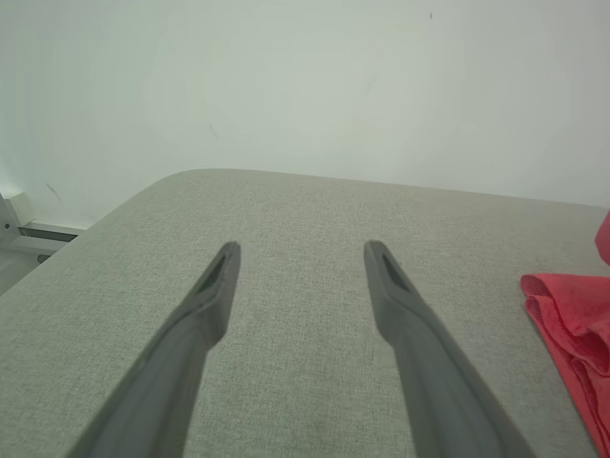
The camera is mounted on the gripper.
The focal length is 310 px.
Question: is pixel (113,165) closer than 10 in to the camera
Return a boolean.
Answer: False

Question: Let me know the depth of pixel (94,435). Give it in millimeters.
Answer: About 49 mm.

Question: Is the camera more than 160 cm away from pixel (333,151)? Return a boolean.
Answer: False

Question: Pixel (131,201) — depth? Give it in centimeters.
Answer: 43.5 cm, roughly.

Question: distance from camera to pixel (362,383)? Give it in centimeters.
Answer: That's 20.4 cm.

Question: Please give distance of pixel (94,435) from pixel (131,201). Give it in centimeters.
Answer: Estimated: 44.6 cm.

